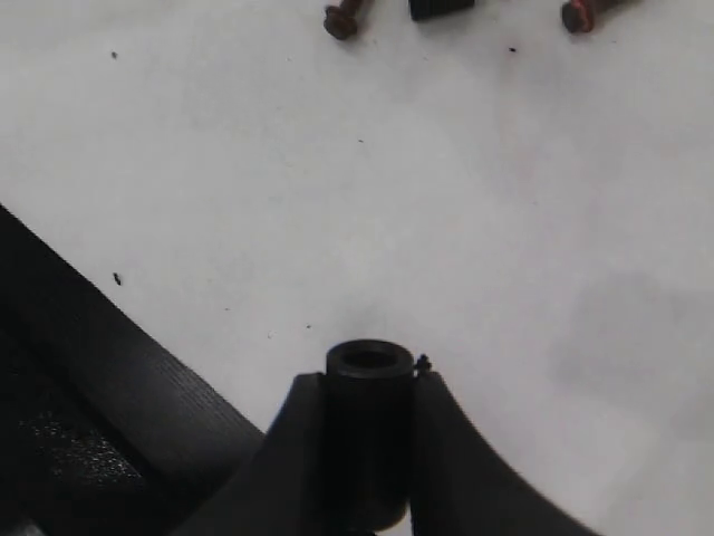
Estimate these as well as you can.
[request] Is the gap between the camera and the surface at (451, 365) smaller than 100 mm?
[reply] no
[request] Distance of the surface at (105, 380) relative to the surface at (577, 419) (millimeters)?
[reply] approximately 265 mm
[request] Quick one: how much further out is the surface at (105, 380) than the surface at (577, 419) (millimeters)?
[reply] approximately 56 mm
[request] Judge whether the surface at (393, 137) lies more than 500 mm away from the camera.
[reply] no
